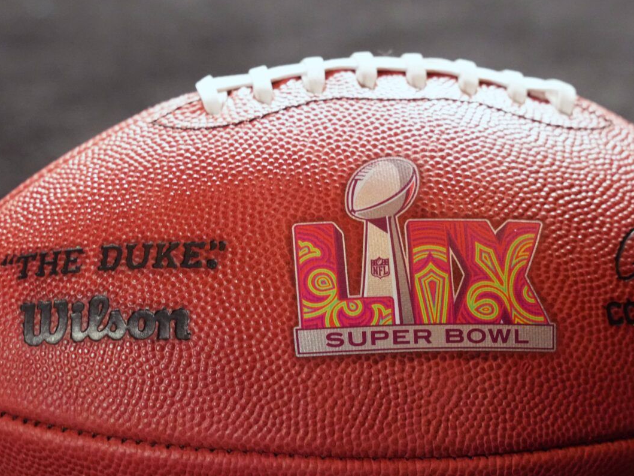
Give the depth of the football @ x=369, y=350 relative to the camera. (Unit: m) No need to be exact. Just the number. 0.50
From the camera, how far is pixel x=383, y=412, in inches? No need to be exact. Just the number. 20
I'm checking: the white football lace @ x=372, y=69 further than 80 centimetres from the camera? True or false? False
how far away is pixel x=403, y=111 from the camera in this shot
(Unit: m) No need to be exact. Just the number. 0.54
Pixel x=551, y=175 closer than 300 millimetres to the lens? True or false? False
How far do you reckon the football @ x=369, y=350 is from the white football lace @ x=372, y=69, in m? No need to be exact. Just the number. 0.10
